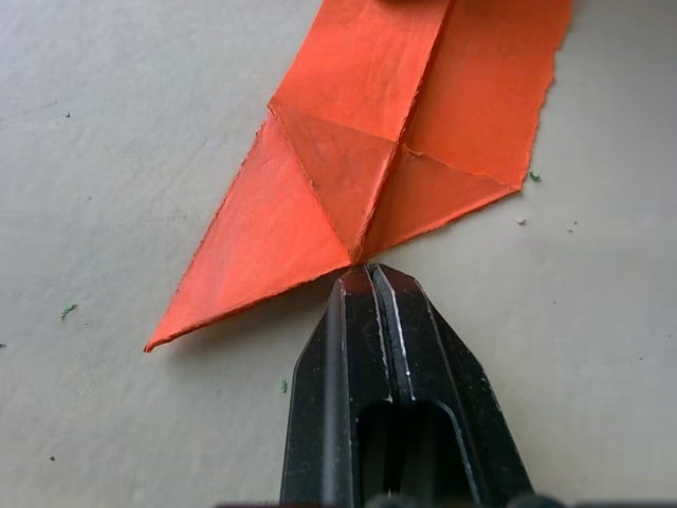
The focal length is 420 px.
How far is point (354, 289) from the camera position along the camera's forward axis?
3.07 inches

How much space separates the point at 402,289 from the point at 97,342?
0.069m

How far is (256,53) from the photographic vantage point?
0.123 metres

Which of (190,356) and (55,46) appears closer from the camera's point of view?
(190,356)

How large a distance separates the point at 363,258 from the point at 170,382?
51 mm

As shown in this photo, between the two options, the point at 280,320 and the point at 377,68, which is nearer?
the point at 280,320

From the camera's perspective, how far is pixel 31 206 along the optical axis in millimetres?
105

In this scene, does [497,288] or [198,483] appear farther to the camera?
[497,288]

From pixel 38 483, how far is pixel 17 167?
77mm

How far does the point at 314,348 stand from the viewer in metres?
0.069

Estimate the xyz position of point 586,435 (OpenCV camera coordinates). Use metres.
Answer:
(0.056, 0.041, 0.092)

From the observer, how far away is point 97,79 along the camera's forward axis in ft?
0.390

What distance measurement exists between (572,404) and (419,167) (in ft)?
0.225

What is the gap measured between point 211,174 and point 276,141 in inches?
0.77

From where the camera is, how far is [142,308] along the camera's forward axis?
96mm

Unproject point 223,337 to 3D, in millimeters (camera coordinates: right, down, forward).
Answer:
(-26, 19, 93)

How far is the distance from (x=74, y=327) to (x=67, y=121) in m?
0.059

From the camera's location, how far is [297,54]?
4.86 inches

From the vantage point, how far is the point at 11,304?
0.316 feet

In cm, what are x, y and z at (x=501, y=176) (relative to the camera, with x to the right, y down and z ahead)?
(4.5, -2.1, 11.5)

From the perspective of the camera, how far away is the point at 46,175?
0.108m
